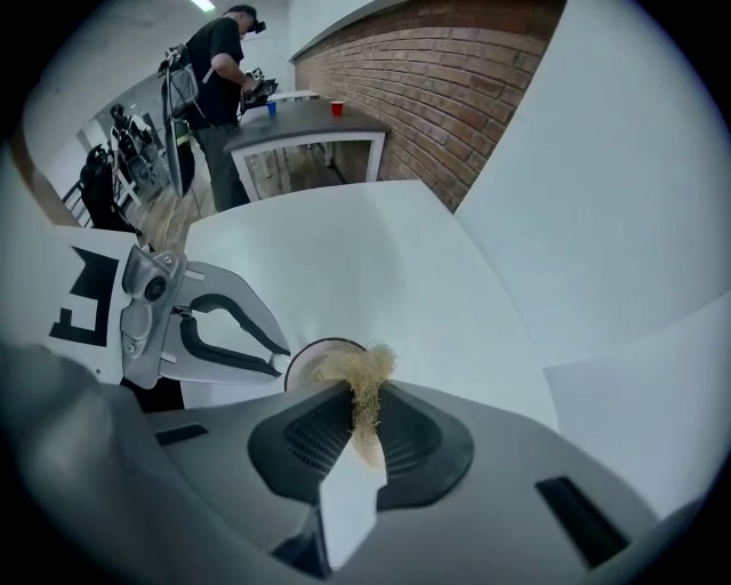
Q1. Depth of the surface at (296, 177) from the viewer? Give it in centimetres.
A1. It's roughly 153.1 centimetres from the lens.

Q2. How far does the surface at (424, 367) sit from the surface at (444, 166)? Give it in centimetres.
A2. Approximately 70.1 centimetres.

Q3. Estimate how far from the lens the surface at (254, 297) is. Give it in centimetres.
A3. It's 13.3 centimetres away.

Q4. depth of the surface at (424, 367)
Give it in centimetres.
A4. 23.1 centimetres or so.

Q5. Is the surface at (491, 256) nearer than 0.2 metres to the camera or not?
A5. No.

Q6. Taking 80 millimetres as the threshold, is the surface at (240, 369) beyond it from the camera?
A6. Yes.

